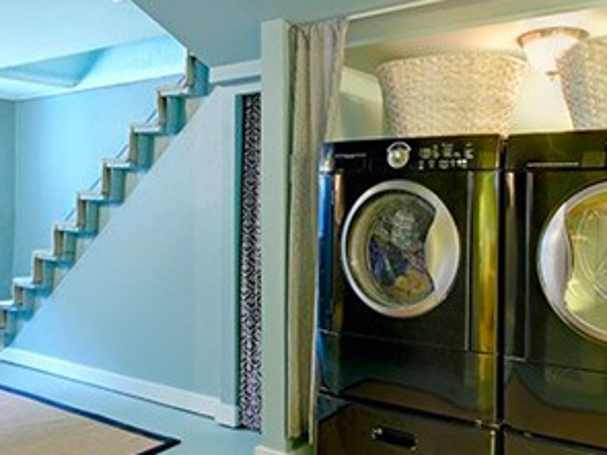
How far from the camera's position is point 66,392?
13.3 feet

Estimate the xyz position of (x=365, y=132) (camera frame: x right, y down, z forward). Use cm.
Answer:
(31, -46, 290)

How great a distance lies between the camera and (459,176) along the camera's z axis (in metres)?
2.01

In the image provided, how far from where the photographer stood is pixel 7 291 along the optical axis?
6.09m

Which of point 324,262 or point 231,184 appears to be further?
point 231,184

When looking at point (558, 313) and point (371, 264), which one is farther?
point (371, 264)

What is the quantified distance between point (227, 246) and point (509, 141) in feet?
6.26

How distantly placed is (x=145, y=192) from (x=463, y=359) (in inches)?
101

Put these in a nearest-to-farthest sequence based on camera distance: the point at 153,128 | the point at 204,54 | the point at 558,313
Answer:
the point at 558,313
the point at 204,54
the point at 153,128

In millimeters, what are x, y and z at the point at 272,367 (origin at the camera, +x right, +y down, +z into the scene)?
(-125, 606, 2670)

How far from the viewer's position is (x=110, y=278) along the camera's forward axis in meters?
4.15

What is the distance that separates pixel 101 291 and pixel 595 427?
10.8ft

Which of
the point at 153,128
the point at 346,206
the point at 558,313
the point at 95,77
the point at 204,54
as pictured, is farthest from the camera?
the point at 95,77

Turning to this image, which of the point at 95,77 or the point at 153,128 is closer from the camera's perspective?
the point at 153,128

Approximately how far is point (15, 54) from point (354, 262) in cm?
328

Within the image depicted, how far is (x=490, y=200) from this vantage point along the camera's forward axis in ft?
6.39

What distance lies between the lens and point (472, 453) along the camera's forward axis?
2.01 metres

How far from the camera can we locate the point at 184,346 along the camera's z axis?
371 cm

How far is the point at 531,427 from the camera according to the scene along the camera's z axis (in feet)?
6.21

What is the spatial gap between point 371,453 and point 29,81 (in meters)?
4.37

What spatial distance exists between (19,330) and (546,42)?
14.1 ft

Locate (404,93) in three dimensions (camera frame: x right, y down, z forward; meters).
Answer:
(0.39, -0.51, 2.23)

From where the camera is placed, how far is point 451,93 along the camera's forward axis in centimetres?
211
